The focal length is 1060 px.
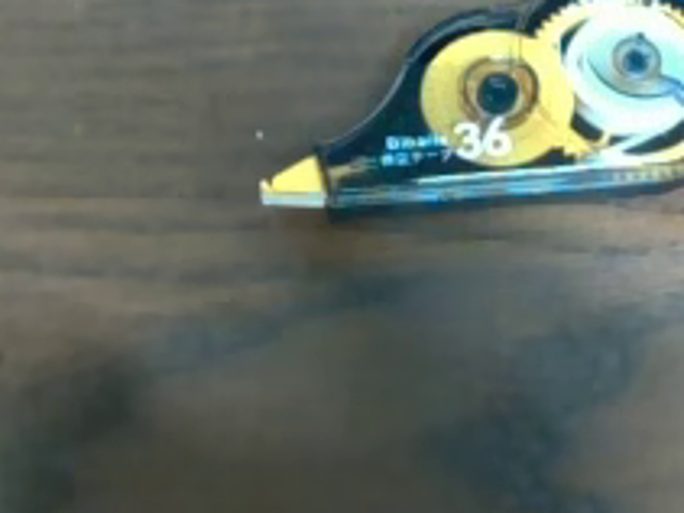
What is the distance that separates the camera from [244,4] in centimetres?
24.9

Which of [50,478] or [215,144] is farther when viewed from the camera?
[215,144]

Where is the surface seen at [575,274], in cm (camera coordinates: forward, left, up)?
(21.7, -4.7, -0.3)

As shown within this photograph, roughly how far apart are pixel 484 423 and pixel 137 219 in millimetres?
83

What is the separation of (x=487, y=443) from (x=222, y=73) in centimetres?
10.2

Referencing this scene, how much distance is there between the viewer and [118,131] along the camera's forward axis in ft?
0.766

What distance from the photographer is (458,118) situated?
21.6 centimetres

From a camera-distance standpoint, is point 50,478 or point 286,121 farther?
point 286,121

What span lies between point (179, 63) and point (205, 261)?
0.052 m

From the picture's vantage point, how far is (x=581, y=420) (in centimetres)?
20.4

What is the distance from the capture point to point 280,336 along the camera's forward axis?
0.697 feet

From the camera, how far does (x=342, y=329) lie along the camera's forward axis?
213 millimetres

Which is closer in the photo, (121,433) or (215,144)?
(121,433)

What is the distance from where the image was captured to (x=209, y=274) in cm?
21.8

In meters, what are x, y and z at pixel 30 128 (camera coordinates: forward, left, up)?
(0.234, 0.071, 0.029)

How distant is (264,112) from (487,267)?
0.061 metres

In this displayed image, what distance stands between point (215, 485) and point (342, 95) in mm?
90

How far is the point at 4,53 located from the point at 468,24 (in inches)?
4.29

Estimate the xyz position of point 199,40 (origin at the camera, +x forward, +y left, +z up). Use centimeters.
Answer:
(24.4, 3.4, 5.1)

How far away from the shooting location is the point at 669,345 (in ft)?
0.689

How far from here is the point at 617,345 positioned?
21.0cm
